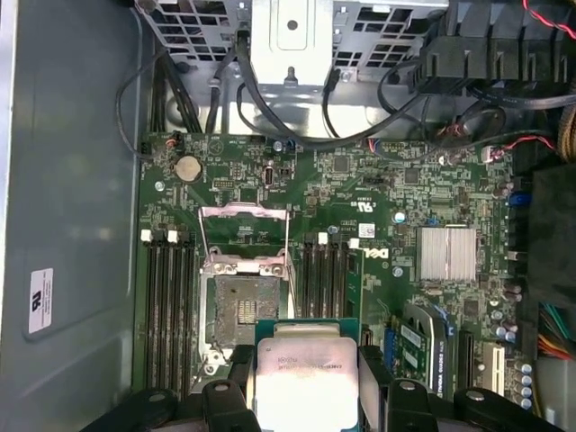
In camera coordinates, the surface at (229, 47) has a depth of twenty-seven centimetres.
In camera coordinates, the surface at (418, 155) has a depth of twenty-nine centimetres.
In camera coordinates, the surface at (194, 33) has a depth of twenty-six centimetres.
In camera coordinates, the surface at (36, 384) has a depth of eighteen centimetres.
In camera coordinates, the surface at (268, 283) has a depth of twenty-eight centimetres.
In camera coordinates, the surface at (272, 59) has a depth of twenty-one centimetres.
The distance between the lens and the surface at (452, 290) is twenty-nine centimetres.
